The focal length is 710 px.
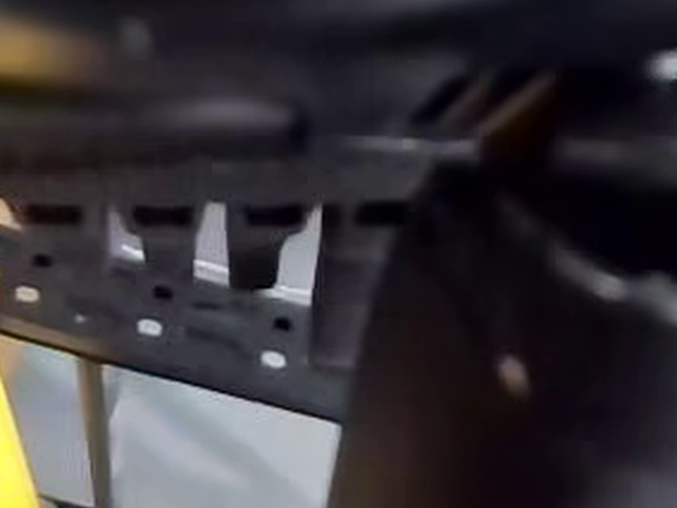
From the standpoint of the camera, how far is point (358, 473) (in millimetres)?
65

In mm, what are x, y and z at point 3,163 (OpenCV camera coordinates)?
(-28, -8, 59)

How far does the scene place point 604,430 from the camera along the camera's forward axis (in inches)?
1.94

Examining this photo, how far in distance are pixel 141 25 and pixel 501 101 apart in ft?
0.09

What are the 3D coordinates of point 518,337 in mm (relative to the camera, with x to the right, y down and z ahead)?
(12, 6, 53)

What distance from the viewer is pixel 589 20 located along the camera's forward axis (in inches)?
2.12

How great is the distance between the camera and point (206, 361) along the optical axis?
0.32 meters

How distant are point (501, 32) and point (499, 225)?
0.042 ft

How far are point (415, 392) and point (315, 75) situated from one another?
2.6 cm

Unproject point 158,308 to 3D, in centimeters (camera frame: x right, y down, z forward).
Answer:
(-8.3, 2.5, 32.4)

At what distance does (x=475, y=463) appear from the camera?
54 millimetres

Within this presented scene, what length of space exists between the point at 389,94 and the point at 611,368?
2.4 cm

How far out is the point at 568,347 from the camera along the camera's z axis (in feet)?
0.17

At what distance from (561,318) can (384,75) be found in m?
0.02

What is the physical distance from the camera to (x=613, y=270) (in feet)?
0.16

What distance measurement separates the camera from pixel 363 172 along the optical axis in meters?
0.06

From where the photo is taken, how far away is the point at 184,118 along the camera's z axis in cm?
5.4

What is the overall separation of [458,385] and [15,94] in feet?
0.13
